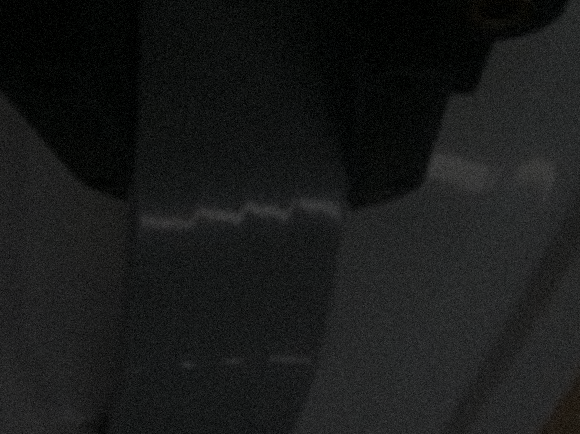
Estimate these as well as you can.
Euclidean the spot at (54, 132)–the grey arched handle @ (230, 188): 0.8 inches
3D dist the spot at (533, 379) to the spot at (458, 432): 1.0 inches
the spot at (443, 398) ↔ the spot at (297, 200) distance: 4.7 inches
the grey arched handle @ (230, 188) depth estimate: 3.7 inches
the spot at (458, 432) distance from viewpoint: 7.9 inches
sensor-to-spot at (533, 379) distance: 7.3 inches
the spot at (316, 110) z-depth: 3.7 inches
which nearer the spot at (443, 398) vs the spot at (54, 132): the spot at (54, 132)
